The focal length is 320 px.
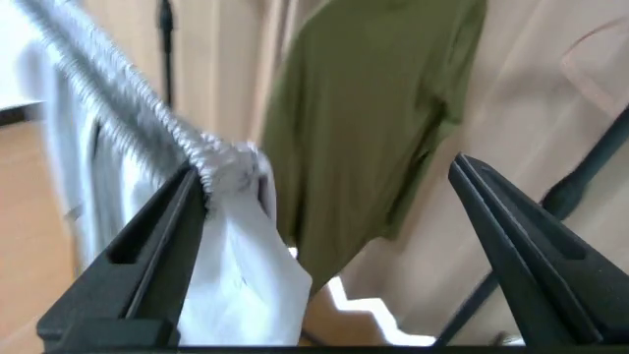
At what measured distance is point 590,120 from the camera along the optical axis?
48.6 cm

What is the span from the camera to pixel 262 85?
28.05 inches

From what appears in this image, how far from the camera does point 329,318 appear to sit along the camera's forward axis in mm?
1023

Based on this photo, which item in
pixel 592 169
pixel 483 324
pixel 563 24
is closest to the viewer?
pixel 592 169

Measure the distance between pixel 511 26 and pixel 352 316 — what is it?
89.7 centimetres

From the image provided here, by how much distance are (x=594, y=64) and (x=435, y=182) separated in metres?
0.310

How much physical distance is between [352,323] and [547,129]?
2.578 ft

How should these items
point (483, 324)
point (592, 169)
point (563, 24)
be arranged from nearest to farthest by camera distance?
point (592, 169) < point (563, 24) < point (483, 324)

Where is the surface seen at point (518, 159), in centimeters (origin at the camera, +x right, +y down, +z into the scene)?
(36.4, -3.3, 56.6)

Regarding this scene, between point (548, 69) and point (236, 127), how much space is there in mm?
644

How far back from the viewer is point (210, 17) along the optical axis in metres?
0.662

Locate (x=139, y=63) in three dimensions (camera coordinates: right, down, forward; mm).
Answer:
(-455, -301, 834)

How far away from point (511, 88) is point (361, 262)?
58.4cm

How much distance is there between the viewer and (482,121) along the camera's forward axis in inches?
22.26

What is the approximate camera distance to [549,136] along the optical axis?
1.714 ft

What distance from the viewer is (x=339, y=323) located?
101.7cm

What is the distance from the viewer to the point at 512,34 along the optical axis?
47.7cm

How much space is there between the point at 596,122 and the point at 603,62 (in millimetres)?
91

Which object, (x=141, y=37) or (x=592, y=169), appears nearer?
(x=592, y=169)

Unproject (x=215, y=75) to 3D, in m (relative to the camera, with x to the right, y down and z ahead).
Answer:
(-0.226, -0.240, 0.745)

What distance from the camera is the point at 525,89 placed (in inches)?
19.96

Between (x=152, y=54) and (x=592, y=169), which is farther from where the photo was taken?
(x=152, y=54)
